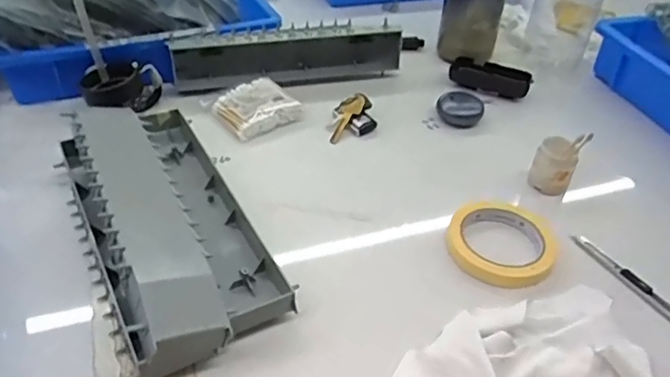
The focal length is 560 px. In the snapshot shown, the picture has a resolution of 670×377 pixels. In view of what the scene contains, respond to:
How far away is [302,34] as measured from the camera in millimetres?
752

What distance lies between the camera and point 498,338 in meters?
0.445

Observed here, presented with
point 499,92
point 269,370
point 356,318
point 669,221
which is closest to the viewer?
point 269,370

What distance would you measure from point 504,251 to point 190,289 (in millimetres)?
309

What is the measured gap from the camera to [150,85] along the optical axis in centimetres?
72.9

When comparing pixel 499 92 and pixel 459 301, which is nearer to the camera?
pixel 459 301

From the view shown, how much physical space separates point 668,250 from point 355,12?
2.095 ft

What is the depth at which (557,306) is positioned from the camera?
0.495 meters

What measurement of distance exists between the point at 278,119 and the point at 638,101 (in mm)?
485

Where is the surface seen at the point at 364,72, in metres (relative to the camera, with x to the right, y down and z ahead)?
(0.044, -0.170, 0.813)

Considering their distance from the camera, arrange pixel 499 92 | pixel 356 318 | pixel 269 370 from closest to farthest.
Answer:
pixel 269 370, pixel 356 318, pixel 499 92

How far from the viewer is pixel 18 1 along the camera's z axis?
26.30 inches

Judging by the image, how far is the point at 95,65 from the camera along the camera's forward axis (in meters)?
0.677

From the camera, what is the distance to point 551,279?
1.717ft

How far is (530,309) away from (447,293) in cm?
7.4

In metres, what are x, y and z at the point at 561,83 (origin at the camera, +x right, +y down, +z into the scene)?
(0.337, -0.157, 0.826)

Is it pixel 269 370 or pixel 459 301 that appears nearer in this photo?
pixel 269 370

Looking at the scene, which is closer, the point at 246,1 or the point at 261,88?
the point at 261,88

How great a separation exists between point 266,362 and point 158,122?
1.110 ft

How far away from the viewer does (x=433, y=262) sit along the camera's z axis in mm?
534

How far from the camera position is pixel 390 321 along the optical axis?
1.615ft

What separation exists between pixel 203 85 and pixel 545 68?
1.667ft

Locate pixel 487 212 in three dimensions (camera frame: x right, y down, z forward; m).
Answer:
(0.157, 0.025, 0.573)
